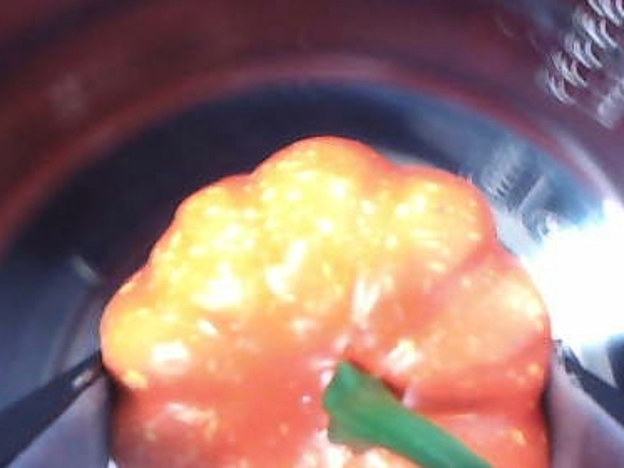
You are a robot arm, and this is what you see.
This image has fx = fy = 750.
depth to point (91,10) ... 17 centimeters
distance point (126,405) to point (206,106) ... 9 centimeters
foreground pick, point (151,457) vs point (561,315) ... point (151,457)
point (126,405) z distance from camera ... 13 centimeters
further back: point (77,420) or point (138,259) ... point (138,259)
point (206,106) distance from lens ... 19 centimeters
